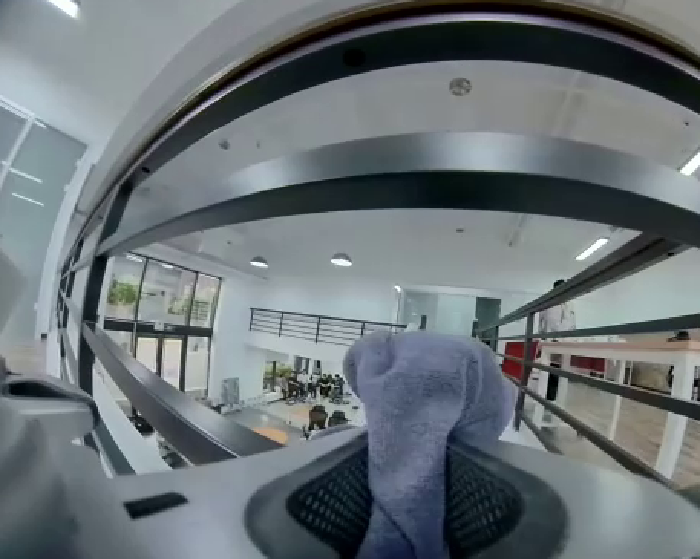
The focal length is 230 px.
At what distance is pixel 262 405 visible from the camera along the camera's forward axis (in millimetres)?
8720

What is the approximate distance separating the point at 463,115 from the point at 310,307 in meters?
6.775

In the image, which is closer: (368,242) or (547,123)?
(547,123)

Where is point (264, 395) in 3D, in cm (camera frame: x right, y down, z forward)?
(-380.7, 472.6, 904.1)

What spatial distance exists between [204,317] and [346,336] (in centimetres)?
492.1

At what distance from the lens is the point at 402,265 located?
6.699 m

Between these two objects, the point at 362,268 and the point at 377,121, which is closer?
the point at 377,121

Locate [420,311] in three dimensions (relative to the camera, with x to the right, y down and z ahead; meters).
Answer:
(2.475, 1.116, 7.854)

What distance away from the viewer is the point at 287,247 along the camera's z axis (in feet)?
27.234

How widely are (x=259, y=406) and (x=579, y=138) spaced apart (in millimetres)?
11772

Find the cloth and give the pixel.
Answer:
(415, 423)

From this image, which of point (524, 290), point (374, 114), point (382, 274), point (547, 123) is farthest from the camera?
point (382, 274)

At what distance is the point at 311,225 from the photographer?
23.604 feet

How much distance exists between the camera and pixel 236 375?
8063 mm

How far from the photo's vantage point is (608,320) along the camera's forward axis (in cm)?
348.2

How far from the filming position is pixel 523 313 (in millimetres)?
1511

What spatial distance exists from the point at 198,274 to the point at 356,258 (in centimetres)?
522.2

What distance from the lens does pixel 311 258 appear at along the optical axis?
314.92 inches
